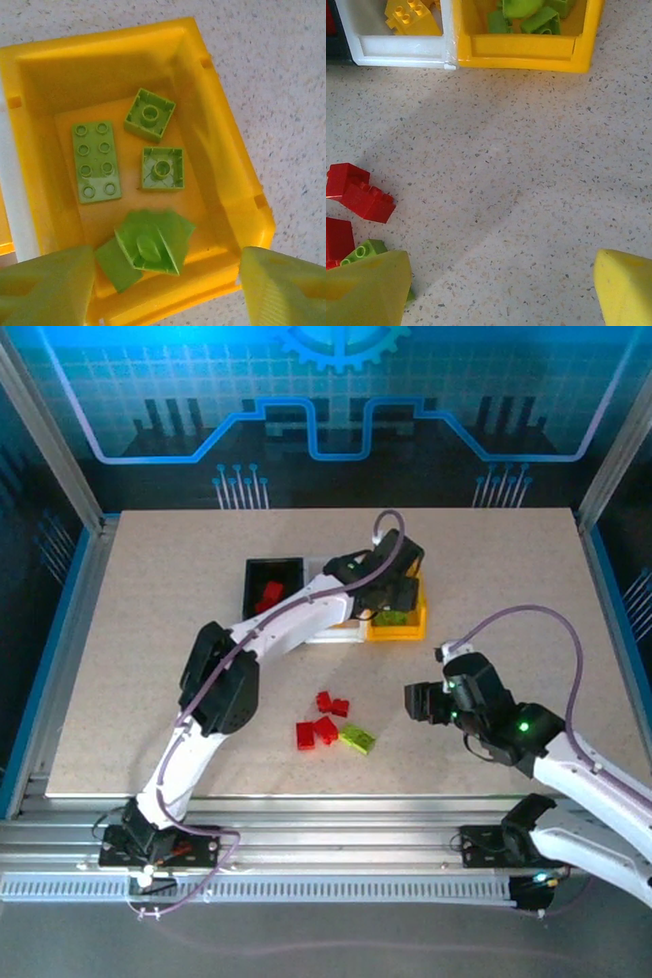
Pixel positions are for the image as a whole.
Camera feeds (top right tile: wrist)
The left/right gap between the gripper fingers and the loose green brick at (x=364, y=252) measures 0.111 metres left.
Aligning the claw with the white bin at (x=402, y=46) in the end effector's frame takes 0.096 metres left and 0.063 metres up.
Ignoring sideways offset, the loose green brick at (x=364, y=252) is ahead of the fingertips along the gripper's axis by 0.094 metres.
